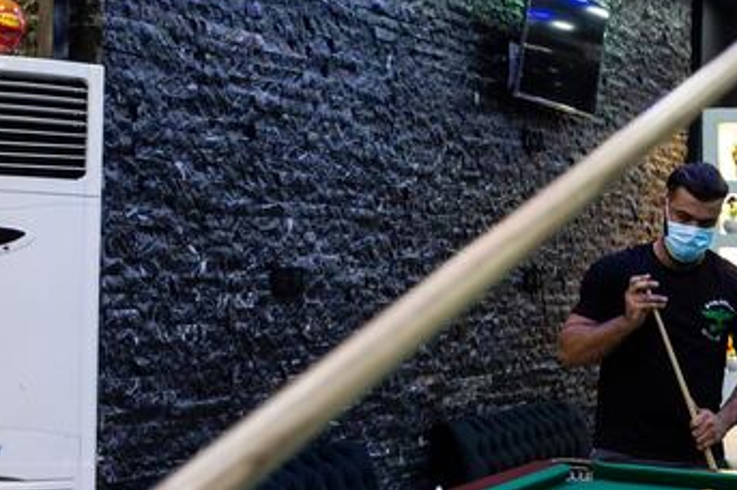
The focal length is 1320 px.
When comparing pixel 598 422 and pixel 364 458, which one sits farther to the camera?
pixel 364 458

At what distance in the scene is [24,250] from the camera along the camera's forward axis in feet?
11.2

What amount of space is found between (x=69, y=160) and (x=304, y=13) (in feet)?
5.17

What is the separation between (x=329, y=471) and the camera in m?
4.62

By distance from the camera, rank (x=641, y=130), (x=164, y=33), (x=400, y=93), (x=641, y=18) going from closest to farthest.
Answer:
(x=641, y=130)
(x=164, y=33)
(x=400, y=93)
(x=641, y=18)

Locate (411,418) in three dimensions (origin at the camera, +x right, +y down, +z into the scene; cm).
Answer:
(18, 73, 556)

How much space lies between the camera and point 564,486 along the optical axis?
3120 millimetres

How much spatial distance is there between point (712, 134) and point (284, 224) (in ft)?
16.0

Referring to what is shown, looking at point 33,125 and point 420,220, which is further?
point 420,220

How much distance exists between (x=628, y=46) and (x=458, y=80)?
204 cm

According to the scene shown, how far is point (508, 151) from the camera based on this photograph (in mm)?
6268

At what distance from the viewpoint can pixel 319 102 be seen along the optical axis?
16.1ft

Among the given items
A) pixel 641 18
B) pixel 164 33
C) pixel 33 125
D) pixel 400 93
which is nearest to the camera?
pixel 33 125

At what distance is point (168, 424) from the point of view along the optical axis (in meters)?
4.19

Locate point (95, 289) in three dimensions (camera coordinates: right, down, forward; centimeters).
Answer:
(-71, 12, 351)

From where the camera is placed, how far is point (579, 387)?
7062 millimetres

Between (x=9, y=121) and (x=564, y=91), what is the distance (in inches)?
139

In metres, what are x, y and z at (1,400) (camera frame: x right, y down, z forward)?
(-0.93, 0.40, 3.40)

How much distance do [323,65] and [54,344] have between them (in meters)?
1.87

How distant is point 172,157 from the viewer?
13.8ft

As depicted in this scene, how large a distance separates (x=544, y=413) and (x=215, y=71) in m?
2.74

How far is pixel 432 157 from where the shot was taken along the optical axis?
18.5ft

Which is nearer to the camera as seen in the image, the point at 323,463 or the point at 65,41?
the point at 65,41
